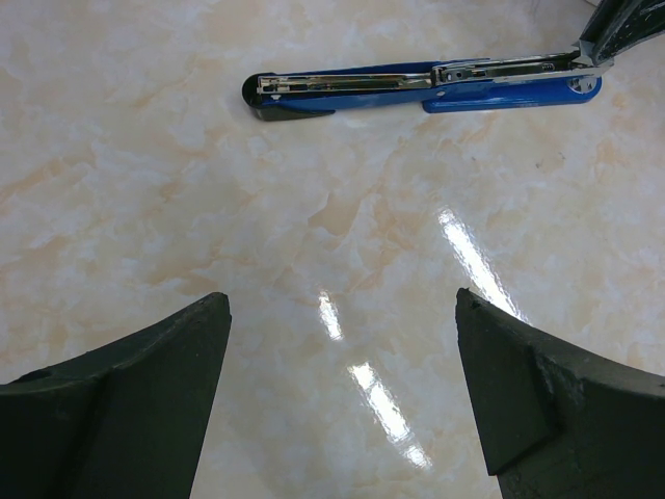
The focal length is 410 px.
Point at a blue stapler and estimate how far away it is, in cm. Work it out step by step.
Pixel: (559, 78)
Edge pixels: (269, 120), (641, 41)
Size in the image = sqrt((641 - 269)^2 + (120 - 41)^2) = 380 px
Actual size: about 26.9 cm
Depth = focal length * actual size / size in the image = 410 * 26.9 / 380 = 29.0 cm
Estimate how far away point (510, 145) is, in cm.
32.6
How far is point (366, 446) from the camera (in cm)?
28.5
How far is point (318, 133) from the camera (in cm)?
31.3
